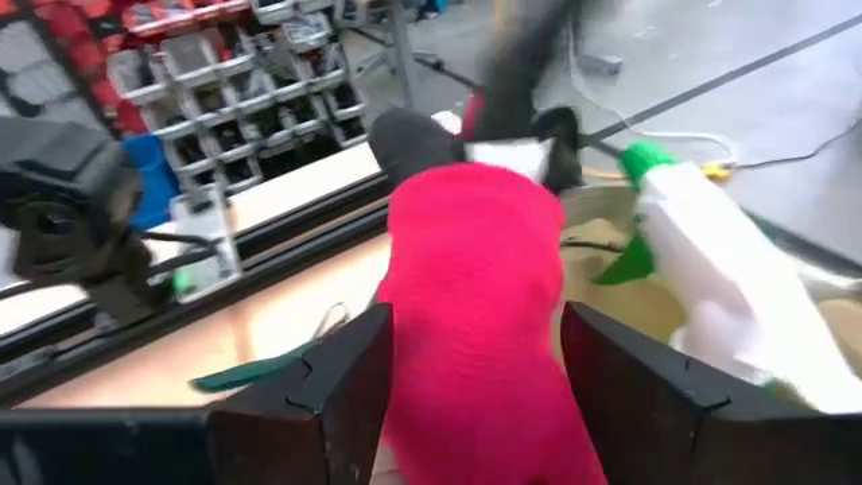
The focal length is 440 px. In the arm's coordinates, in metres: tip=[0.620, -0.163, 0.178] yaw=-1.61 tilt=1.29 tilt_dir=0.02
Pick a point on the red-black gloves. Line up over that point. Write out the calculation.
Red-black gloves: pixel (470, 310)
Spot straight below the gripper: (475, 318)
Offset right in the picture ≈ -0.001 m
Offset up in the picture ≈ 0.001 m
Picture right, in the arm's axes = (cos(yaw), sin(yaw)) = (cos(-1.61), sin(-1.61)) = (-0.039, -0.999)
Picture up, in the arm's axes = (-sin(yaw), cos(yaw)) = (0.999, -0.039)
Move = offset right * picture right + offset up * picture up = -0.001 * (-0.039, -0.999) + 0.001 * (0.999, -0.039) = (0.001, 0.001) m
Target = tip + move = (0.620, -0.163) + (0.001, 0.001) = (0.621, -0.162) m
Length of the move = sqrt(0.001^2 + 0.001^2) = 0.001 m
Lined up before moving (within 0.02 m)? 0.001 < 0.02, so yes
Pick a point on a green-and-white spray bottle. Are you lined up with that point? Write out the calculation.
Green-and-white spray bottle: pixel (701, 291)
Spot straight below the gripper: (475, 318)
Offset right in the picture ≈ 0.064 m
Offset up in the picture ≈ 0.013 m
Picture right, in the arm's axes = (cos(yaw), sin(yaw)) = (cos(-1.61), sin(-1.61)) = (-0.039, -0.999)
Picture up, in the arm's axes = (-sin(yaw), cos(yaw)) = (0.999, -0.039)
Move = offset right * picture right + offset up * picture up = 0.064 * (-0.039, -0.999) + 0.013 * (0.999, -0.039) = (0.010, -0.064) m
Target = tip + move = (0.620, -0.163) + (0.010, -0.064) = (0.630, -0.227) m
Length of the move = sqrt(0.010^2 + (-0.064)^2) = 0.065 m
Lined up (within 0.02 m)? 0.065 >= 0.02, so no
